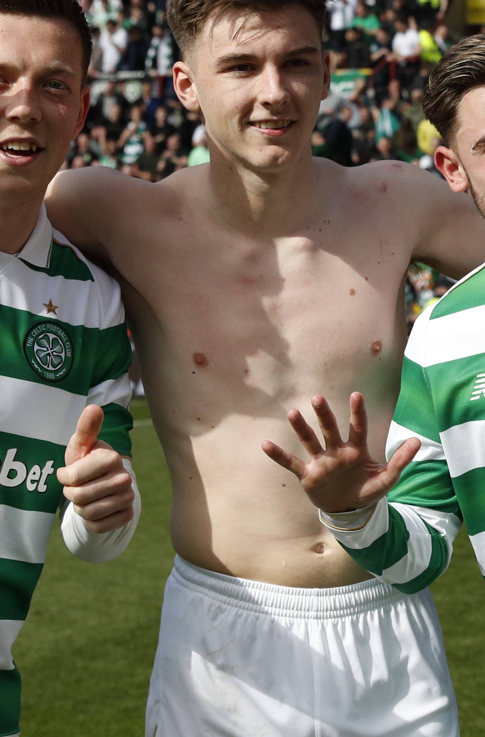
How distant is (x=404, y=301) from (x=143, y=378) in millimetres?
652

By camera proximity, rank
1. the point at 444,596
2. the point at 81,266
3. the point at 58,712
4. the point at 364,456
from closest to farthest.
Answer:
the point at 364,456 < the point at 81,266 < the point at 58,712 < the point at 444,596

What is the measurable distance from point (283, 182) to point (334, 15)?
15.7 m

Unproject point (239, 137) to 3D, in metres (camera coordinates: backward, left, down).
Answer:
(-2.43, 0.01, -0.50)

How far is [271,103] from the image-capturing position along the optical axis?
235cm

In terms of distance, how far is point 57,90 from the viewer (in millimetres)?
2288

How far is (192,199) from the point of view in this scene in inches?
104

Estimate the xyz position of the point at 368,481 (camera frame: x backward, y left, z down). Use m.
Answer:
(-2.02, -0.23, 0.21)

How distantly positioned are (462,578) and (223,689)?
398 centimetres

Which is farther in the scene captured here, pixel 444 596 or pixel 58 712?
pixel 444 596

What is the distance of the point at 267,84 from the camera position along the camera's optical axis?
2377mm

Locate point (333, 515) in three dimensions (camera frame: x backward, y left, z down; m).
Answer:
(-2.07, -0.17, 0.28)

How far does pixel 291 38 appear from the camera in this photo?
7.94 ft

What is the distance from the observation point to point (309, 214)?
2.60 metres

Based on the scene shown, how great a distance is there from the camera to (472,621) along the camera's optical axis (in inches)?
215

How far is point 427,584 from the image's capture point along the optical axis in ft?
7.55

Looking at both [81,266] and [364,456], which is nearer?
[364,456]

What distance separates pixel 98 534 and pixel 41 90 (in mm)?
902

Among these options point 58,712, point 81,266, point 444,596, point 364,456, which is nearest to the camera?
point 364,456

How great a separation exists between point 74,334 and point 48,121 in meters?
0.43

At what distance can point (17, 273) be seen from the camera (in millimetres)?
2289

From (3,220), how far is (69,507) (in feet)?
1.98
